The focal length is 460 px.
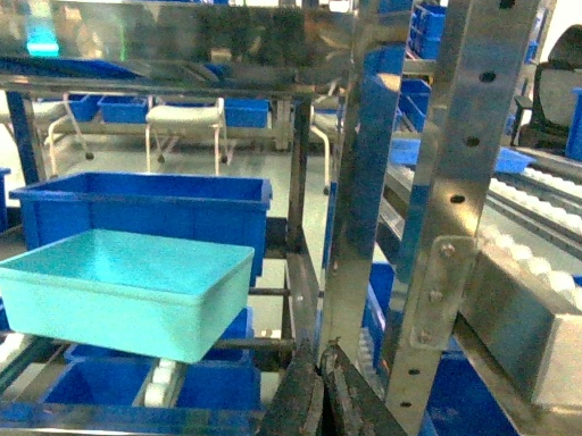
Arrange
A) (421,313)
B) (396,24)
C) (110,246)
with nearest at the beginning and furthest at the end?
1. (396,24)
2. (421,313)
3. (110,246)

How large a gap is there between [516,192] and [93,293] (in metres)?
0.69

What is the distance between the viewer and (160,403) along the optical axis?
0.53 metres

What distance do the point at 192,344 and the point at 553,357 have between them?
43.0cm

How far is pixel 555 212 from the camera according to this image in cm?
68.1

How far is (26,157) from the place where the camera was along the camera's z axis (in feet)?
3.68

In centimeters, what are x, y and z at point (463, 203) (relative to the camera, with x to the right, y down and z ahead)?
(14.4, -1.2, 38.8)

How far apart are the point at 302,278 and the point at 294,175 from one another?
355 mm

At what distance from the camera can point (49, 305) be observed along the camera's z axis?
618mm

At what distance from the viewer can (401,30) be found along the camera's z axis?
13.11 inches

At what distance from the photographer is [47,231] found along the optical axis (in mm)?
867

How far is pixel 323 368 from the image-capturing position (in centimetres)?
8.7

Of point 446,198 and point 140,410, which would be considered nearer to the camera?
point 446,198

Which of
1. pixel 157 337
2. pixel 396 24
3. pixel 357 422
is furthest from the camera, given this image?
pixel 157 337

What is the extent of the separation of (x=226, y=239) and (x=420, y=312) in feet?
1.71

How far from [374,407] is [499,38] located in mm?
335

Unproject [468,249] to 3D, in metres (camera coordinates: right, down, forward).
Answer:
(0.156, 0.028, 0.405)

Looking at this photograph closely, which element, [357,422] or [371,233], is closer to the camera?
[357,422]

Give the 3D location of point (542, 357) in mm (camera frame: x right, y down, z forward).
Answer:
(164, 91, 296)

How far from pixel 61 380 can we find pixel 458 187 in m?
0.89

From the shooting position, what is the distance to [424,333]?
0.44 meters

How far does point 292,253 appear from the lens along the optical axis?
107.1 cm

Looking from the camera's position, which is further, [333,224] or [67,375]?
[67,375]
